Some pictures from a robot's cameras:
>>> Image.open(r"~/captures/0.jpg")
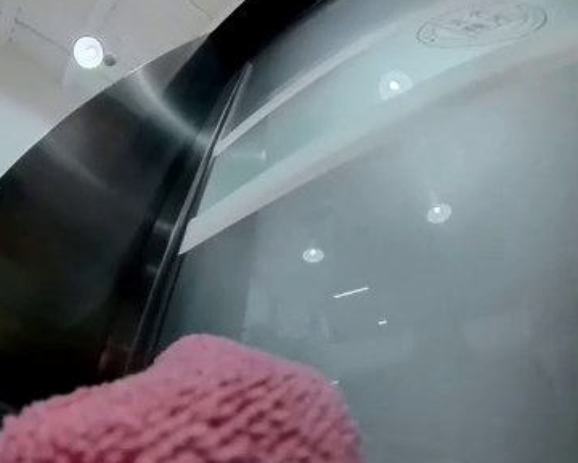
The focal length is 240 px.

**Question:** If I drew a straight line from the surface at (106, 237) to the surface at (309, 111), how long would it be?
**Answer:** 11.1 inches

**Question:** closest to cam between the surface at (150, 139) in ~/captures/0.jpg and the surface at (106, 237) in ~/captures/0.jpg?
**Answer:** the surface at (106, 237) in ~/captures/0.jpg

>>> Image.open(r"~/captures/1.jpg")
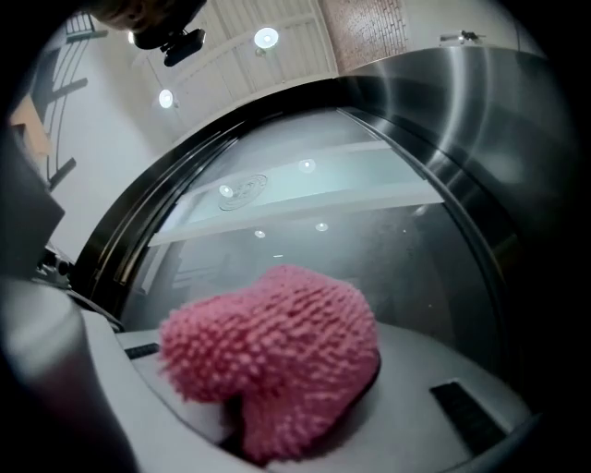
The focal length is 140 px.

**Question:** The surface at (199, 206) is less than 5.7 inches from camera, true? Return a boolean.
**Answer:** false

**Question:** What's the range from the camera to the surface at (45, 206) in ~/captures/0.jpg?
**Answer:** 8.1 inches

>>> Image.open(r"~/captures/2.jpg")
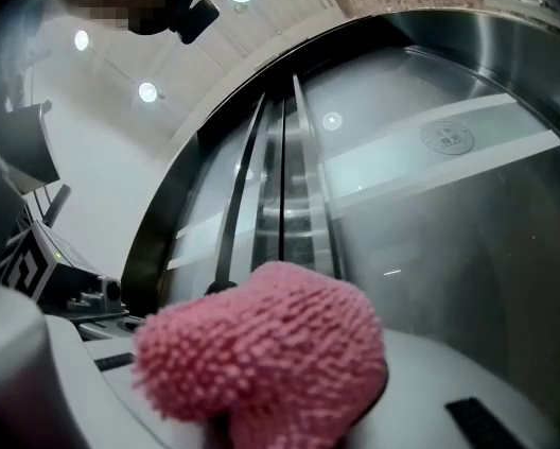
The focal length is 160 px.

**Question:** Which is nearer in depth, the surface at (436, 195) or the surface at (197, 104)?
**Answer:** the surface at (436, 195)

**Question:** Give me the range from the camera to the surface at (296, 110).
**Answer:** 26.0 inches

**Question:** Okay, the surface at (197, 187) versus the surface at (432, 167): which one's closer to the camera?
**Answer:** the surface at (432, 167)

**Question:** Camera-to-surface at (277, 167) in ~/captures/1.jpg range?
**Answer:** 11.7 inches

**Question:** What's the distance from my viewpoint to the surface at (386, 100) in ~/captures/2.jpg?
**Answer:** 14.8 inches

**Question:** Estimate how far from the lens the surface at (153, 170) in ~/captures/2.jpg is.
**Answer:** 148.2 inches

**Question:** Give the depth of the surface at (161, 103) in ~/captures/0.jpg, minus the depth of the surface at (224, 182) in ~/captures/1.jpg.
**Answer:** 5.3 inches

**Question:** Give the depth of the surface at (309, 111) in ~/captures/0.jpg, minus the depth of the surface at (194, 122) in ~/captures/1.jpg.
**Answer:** -115.4 inches

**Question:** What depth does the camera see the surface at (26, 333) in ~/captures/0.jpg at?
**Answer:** 5.3 inches

